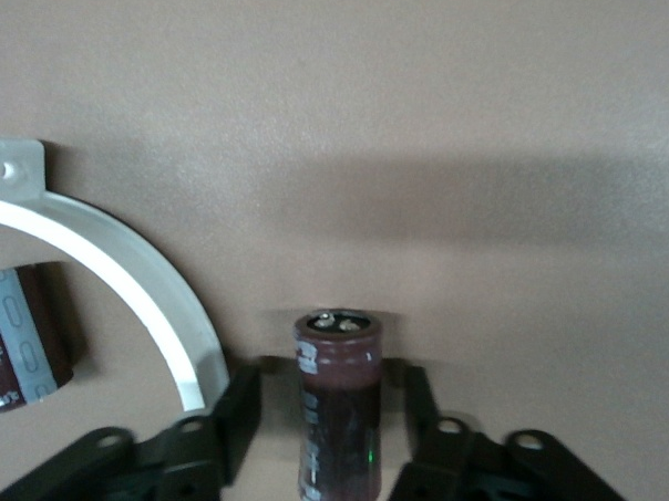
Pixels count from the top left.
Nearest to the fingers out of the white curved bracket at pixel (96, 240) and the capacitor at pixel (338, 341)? capacitor
